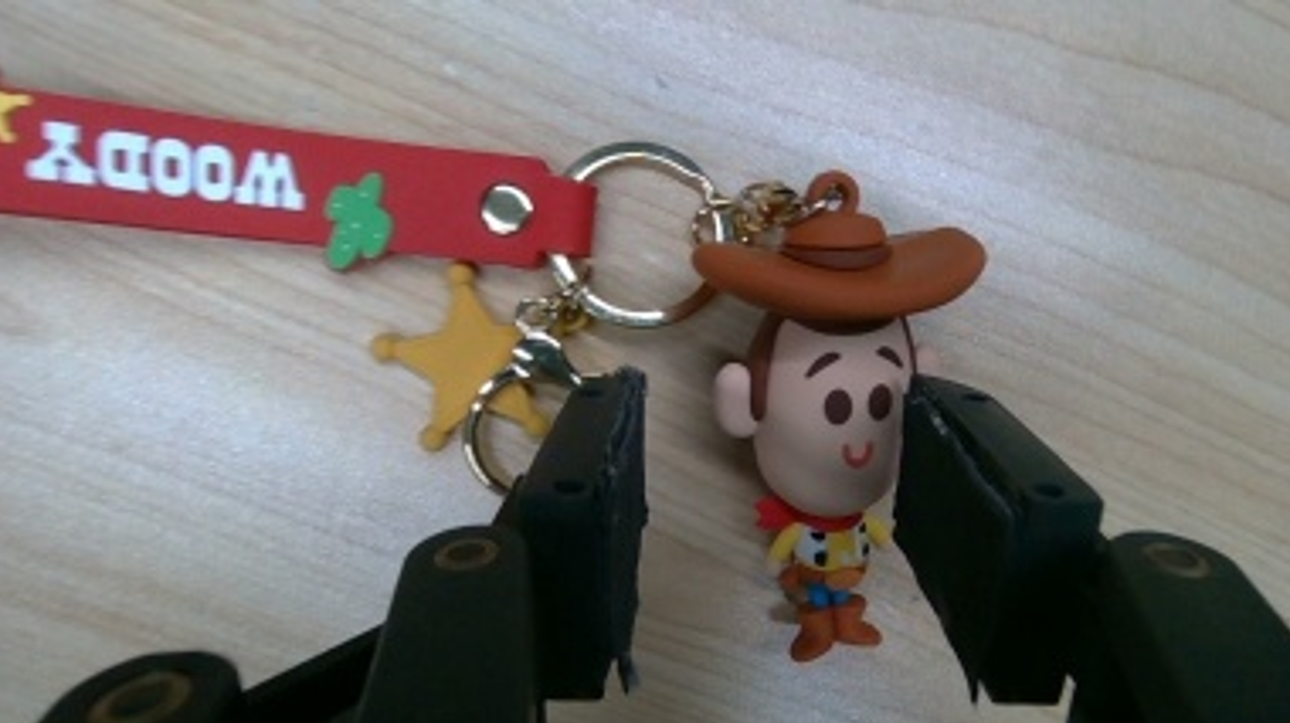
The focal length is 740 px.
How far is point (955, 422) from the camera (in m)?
0.09
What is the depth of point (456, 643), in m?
0.06
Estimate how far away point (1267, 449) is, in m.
0.14
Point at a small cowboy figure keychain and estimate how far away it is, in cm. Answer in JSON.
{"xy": [809, 398], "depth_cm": 8.9}
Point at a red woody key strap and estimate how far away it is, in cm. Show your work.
Location: (100, 161)
Edges: (282, 238), (297, 134)
Span in the image = √((297 − 282)² + (238 − 134)²) = 105 px
Real span ≈ 1.5 cm
Distance from the camera = focal length × real span / span in the image = 740 × 1.5 / 105 = 10.6 cm
